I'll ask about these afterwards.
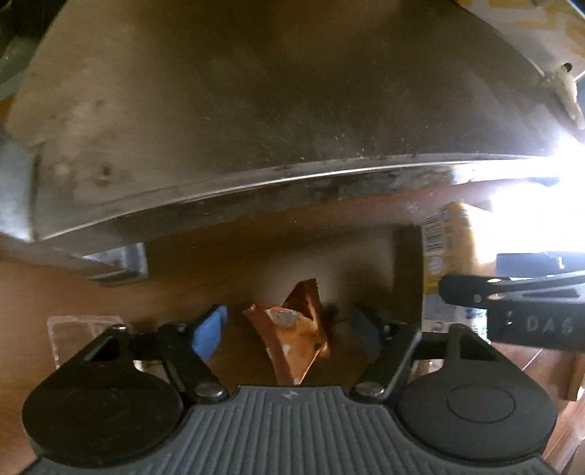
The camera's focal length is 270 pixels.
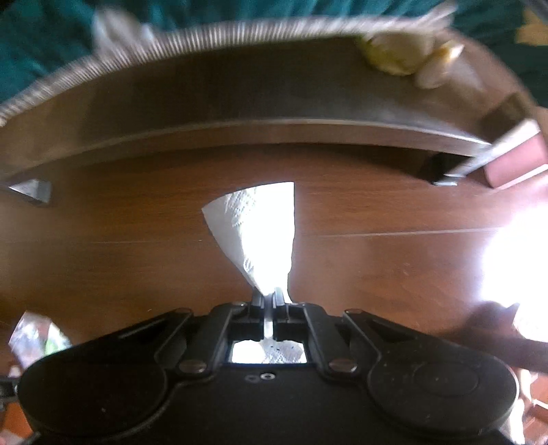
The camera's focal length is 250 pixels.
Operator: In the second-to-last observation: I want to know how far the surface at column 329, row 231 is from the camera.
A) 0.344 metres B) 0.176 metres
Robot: B
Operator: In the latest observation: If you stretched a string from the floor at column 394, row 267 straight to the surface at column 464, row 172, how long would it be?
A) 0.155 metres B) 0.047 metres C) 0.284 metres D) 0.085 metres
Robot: A
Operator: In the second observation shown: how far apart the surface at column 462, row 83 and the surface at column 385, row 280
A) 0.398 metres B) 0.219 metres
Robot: B
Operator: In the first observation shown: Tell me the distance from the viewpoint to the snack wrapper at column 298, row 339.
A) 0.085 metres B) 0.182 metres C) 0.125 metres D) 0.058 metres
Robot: C
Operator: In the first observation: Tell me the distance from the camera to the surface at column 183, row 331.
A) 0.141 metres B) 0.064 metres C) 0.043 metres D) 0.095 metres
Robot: D
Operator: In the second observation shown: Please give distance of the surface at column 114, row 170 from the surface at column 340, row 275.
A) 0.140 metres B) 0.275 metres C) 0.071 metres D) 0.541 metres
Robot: B
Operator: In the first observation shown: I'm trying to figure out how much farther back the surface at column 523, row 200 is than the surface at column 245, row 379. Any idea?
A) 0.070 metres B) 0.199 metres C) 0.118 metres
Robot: A
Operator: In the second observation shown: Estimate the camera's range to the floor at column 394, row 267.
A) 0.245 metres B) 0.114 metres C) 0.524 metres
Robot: A
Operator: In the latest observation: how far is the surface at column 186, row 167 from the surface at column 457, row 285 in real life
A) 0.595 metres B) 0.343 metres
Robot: B
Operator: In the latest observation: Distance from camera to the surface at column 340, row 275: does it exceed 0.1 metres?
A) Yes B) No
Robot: A
